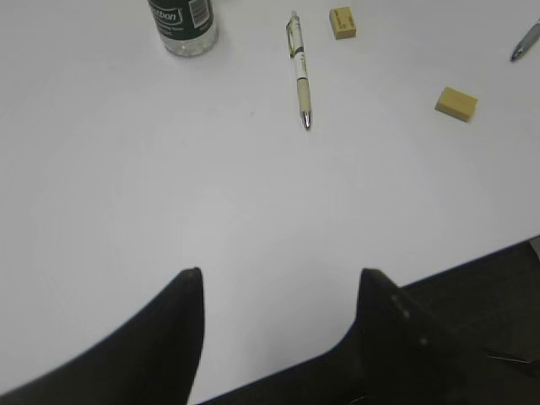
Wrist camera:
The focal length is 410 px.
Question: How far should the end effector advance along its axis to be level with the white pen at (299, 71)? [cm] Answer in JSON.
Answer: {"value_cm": 32}

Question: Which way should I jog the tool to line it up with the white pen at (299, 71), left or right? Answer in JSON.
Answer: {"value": "right"}

